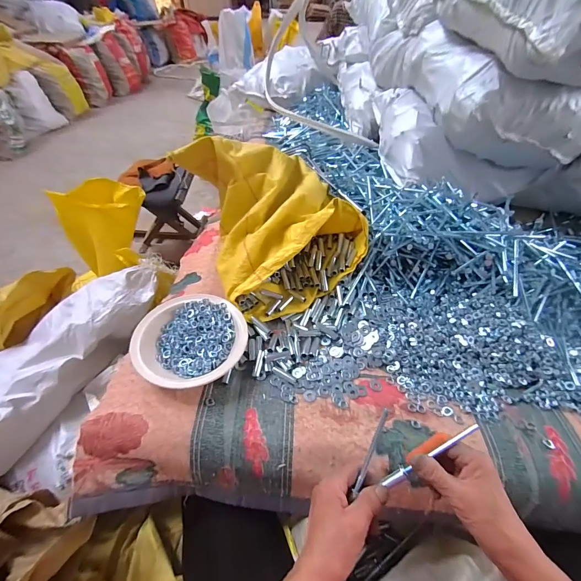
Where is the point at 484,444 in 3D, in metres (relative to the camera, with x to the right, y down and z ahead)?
(0.268, 0.212, 0.442)

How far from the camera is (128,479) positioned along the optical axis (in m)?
0.432

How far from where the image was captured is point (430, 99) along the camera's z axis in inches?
27.13

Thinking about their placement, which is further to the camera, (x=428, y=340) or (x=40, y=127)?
(x=40, y=127)

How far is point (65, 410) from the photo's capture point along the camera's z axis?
29.00 inches

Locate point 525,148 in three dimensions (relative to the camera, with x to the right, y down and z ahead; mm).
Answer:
(452, -273, 615)

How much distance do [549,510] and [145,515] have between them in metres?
0.765

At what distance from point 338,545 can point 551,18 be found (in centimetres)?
70.2

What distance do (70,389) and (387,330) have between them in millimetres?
723

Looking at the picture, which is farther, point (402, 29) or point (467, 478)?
point (402, 29)

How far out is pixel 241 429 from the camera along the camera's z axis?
44.5 cm

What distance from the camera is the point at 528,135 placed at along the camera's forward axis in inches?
23.33

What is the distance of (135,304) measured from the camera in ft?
2.650

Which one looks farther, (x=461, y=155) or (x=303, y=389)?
(x=461, y=155)

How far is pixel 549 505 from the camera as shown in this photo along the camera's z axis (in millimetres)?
409

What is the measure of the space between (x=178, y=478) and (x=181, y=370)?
146 mm

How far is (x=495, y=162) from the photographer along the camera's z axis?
0.685 meters

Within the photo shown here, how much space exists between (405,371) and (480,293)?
0.221m

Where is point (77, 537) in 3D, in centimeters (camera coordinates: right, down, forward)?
(-34.5, 40.0, 51.8)

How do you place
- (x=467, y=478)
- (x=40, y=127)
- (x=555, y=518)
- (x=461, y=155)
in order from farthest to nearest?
1. (x=40, y=127)
2. (x=461, y=155)
3. (x=555, y=518)
4. (x=467, y=478)

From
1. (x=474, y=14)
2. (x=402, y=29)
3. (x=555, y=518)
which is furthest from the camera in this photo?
(x=402, y=29)

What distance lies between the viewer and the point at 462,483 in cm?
31.5

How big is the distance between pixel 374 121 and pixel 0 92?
7.463 feet
